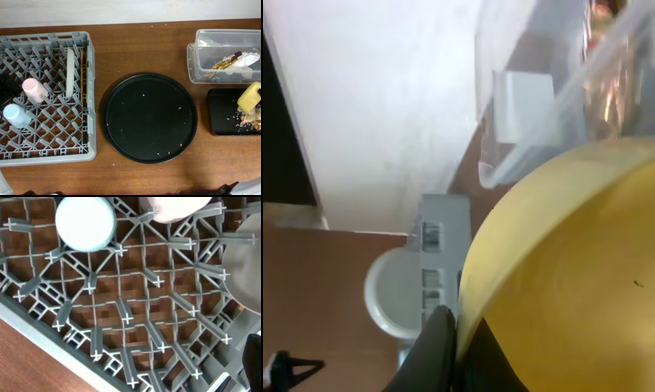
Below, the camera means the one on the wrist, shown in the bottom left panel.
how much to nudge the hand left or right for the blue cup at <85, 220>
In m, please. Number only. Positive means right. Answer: -0.035
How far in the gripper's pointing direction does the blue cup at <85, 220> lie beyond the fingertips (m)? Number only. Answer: 0.168
